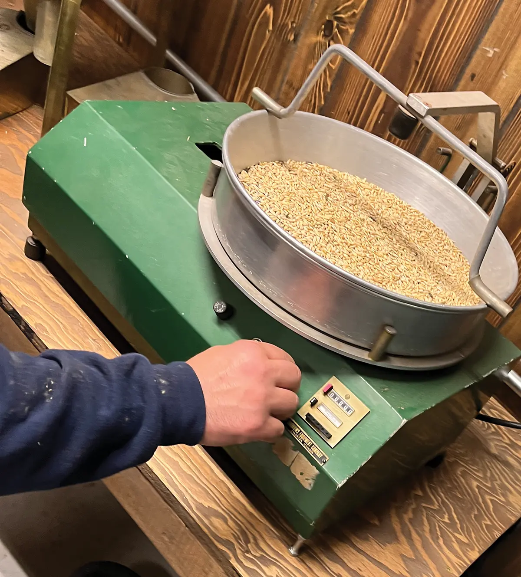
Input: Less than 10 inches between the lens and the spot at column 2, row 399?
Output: no
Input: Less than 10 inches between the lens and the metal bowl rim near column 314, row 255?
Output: no
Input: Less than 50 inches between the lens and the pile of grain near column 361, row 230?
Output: yes
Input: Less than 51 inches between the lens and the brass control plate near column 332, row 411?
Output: yes
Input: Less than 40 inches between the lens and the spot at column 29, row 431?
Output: yes
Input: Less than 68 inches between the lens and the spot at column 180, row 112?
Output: yes
